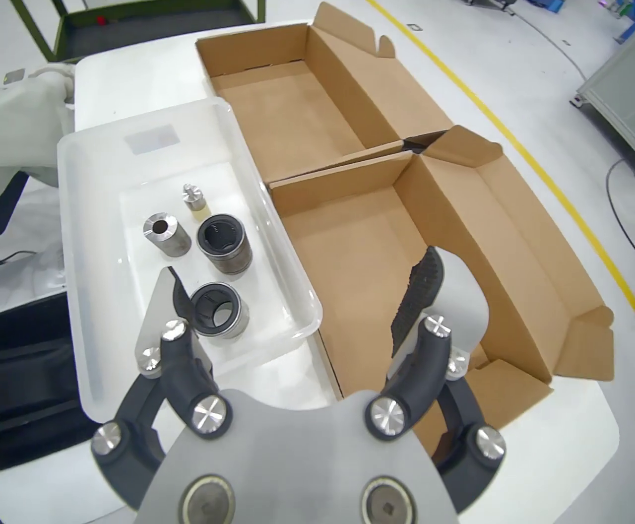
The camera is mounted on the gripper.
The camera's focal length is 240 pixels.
Looking through the camera, the small stepped pin at 193,197 is about 28.9 cm away.
The camera's distance to the plain steel bushing at 167,233 comes out to 26.4 cm.
The actual length of the plain steel bushing at 167,233 is close to 5.8 cm.
